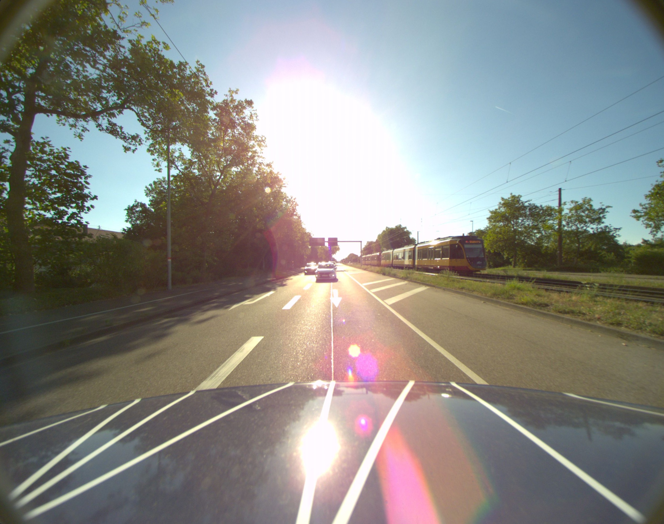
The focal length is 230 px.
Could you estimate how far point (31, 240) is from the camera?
725 centimetres

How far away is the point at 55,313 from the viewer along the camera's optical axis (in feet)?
24.0

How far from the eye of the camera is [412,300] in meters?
9.36

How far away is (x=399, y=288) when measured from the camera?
44.9ft

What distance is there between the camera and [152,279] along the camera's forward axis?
1361cm

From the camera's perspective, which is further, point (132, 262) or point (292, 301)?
point (132, 262)

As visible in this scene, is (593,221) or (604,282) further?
(593,221)

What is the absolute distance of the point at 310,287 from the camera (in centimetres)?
1529

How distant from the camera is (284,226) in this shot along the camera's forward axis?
3300 cm

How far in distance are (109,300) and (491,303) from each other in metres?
14.3

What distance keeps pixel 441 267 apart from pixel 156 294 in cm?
2349

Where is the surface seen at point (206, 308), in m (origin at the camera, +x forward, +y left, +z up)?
(9.02, 4.90, -1.69)

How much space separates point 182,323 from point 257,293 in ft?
20.1

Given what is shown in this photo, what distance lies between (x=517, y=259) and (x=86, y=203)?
5483cm

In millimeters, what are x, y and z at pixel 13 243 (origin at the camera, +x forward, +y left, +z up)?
(7209, 9889, 658)

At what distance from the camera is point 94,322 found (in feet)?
21.0

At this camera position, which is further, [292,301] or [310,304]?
[292,301]

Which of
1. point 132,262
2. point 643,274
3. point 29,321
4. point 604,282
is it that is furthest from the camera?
point 643,274

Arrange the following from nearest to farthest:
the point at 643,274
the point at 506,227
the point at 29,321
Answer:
the point at 29,321 → the point at 643,274 → the point at 506,227

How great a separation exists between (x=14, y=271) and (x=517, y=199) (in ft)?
176

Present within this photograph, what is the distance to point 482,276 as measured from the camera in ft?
70.8

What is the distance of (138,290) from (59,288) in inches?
151

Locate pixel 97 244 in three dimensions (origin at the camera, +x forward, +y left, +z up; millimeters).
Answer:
(10806, 10941, 934)
